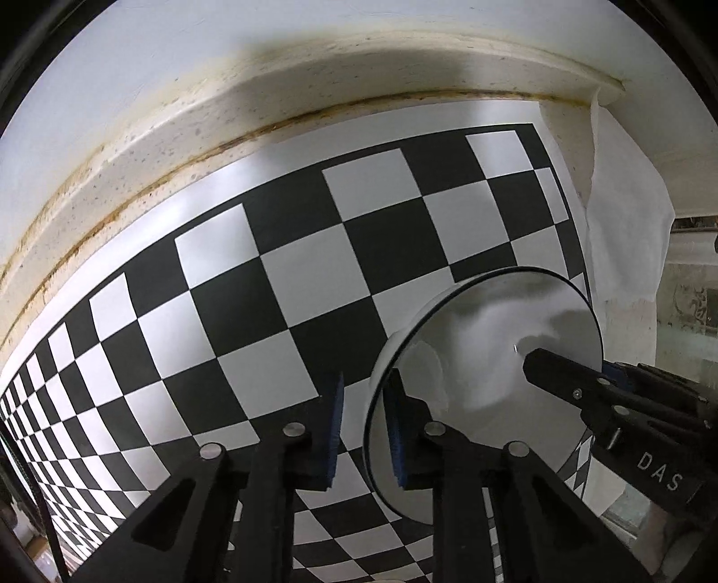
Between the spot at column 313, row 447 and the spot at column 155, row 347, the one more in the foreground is the spot at column 313, row 447.
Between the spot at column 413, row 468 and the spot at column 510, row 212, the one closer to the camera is the spot at column 413, row 468.
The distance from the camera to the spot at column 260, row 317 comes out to 118 mm.
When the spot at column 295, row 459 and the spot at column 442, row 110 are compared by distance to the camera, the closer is the spot at column 295, row 459.
